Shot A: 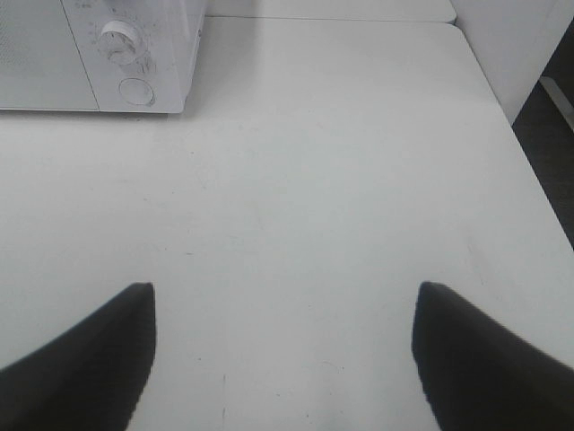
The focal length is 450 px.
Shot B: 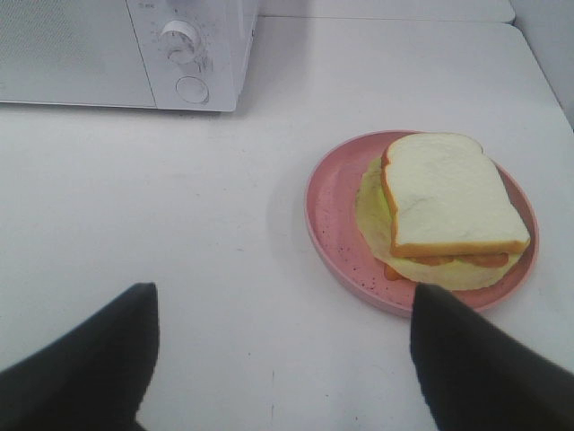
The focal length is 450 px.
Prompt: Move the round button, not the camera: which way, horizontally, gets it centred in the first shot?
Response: Right

